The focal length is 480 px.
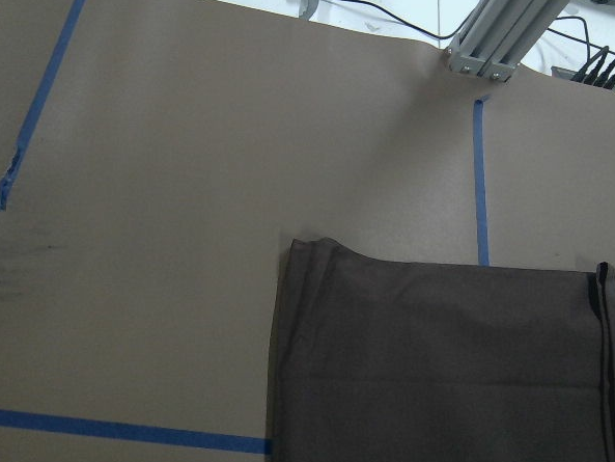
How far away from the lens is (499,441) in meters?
0.365

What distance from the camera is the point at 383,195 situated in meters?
0.433

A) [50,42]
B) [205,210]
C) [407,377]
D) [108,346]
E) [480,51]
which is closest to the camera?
[108,346]

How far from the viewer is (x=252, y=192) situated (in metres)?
0.412

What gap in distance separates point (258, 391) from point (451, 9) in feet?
1.998

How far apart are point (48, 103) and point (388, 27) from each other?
450 mm

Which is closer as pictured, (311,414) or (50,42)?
(311,414)

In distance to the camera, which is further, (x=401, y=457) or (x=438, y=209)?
(x=438, y=209)

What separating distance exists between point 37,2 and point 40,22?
2.4 cm

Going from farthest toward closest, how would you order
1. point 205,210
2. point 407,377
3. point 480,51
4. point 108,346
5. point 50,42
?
point 480,51 > point 50,42 > point 205,210 > point 407,377 > point 108,346

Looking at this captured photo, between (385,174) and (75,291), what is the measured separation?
0.899ft

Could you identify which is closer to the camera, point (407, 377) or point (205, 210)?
point (407, 377)

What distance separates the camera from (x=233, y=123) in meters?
0.435

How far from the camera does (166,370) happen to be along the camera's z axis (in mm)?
346

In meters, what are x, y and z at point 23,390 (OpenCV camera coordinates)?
(-0.191, 0.108, 0.325)

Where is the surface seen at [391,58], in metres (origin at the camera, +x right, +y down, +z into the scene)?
(0.086, -0.177, 0.495)

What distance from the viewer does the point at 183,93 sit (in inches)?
17.21

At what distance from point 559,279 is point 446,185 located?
13.0cm

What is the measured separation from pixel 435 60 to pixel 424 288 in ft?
0.815

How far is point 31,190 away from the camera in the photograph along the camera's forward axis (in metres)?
0.379

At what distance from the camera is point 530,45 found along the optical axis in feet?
1.495

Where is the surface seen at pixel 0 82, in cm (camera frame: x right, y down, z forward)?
(-26.1, -12.6, 41.0)

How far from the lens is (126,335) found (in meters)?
0.350
